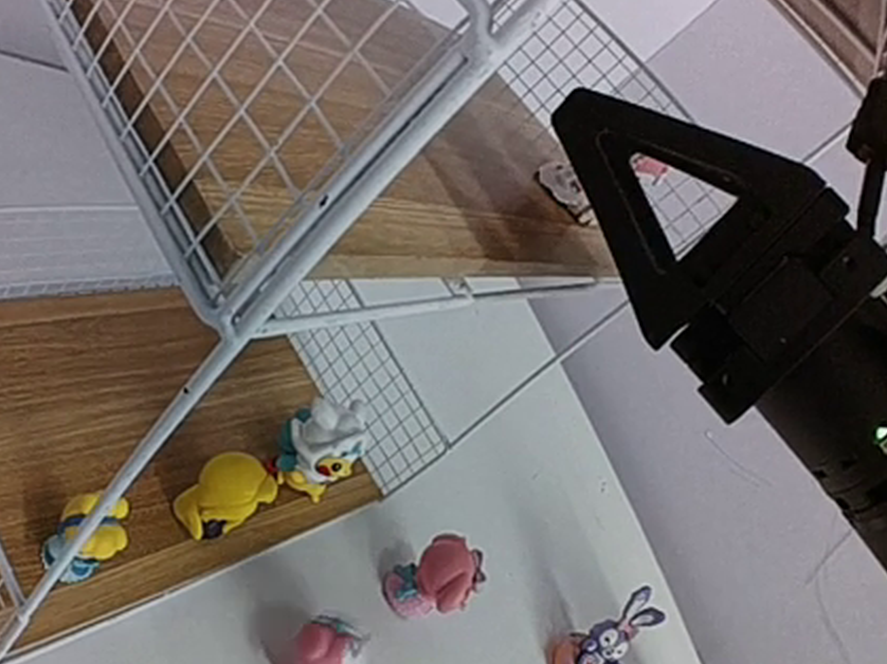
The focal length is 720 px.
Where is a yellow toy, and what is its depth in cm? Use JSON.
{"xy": [238, 481], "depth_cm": 35.4}
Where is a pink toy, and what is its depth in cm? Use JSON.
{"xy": [331, 648], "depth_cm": 36.0}
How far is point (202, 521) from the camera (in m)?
0.370
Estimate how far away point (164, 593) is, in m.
0.351
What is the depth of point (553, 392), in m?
0.806
